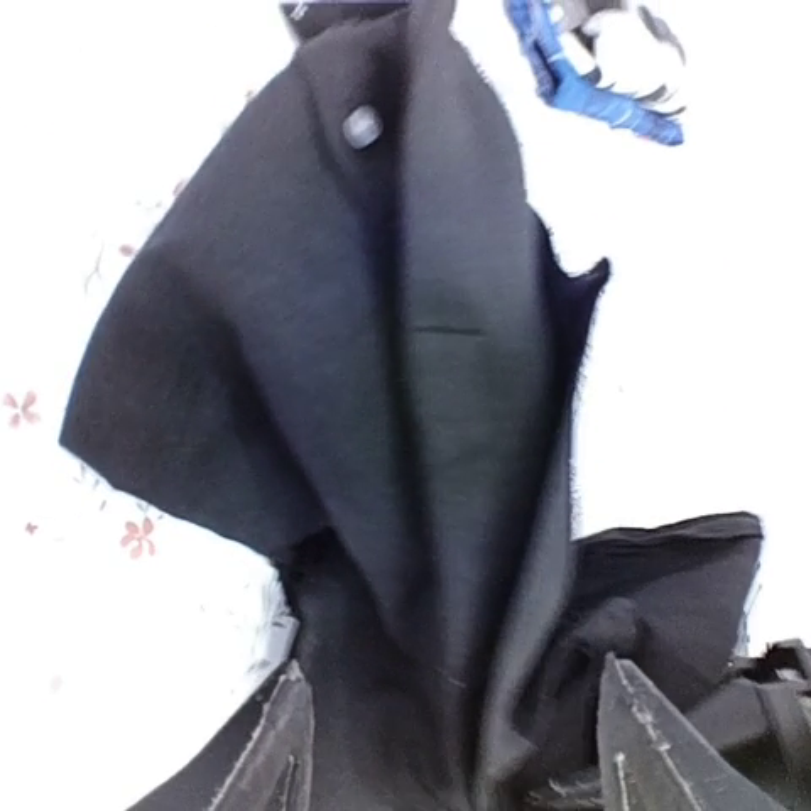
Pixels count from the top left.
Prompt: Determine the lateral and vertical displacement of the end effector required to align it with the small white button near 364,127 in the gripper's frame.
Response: 2.8 cm left, 9.2 cm up

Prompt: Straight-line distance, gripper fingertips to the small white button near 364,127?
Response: 15.3 cm

